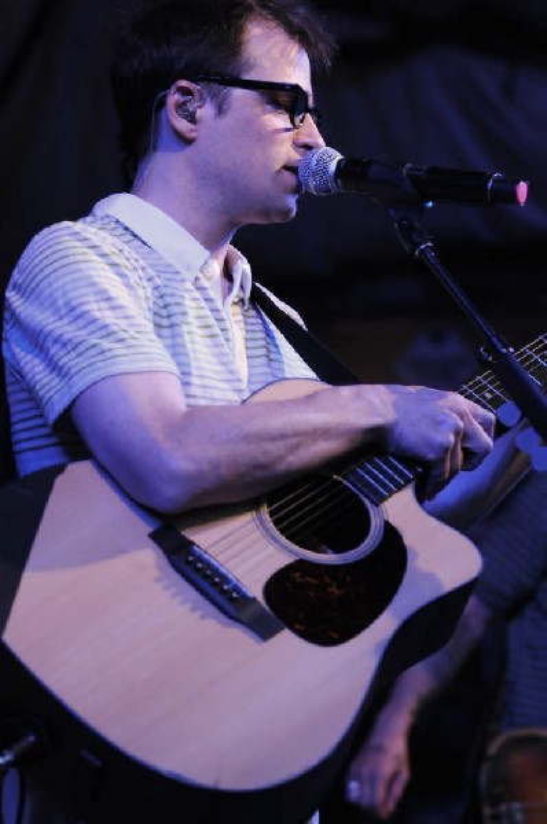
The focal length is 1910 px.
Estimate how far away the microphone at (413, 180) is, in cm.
178.5
